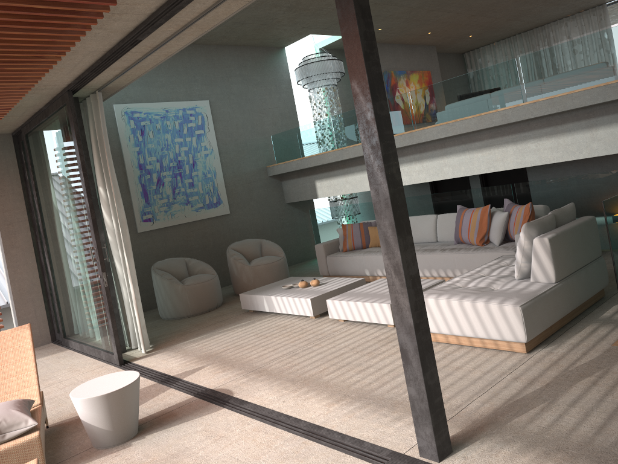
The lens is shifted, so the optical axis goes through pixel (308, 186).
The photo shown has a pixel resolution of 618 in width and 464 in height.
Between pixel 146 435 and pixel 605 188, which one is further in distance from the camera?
pixel 605 188

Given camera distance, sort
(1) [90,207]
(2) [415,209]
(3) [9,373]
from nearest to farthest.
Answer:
(3) [9,373]
(1) [90,207]
(2) [415,209]

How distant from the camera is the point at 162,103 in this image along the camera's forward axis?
29.2 ft

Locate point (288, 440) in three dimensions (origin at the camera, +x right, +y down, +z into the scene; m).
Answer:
(-0.12, 1.55, 3.27)

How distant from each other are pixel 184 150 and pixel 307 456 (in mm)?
6742

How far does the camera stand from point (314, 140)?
30.8 ft

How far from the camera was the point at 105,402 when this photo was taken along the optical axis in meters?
3.58

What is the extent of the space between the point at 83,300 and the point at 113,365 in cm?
95

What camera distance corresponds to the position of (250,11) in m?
8.29

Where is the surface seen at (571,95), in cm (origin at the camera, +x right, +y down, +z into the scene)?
(289, -101, 587)

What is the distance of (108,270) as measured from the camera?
6054 millimetres

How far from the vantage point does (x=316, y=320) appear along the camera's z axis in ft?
19.4

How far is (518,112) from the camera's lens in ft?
20.8

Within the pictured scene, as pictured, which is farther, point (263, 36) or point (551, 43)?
point (551, 43)

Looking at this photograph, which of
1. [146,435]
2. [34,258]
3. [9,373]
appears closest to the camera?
[146,435]

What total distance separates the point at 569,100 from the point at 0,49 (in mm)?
5461

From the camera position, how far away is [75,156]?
5.67 m

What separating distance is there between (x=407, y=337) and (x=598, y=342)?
6.44ft

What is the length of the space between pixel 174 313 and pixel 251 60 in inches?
203

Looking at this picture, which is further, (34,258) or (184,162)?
(184,162)

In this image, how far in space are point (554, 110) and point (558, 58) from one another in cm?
62

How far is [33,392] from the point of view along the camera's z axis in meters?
3.98

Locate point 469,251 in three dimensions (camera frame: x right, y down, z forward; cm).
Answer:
(184, 73, 612)
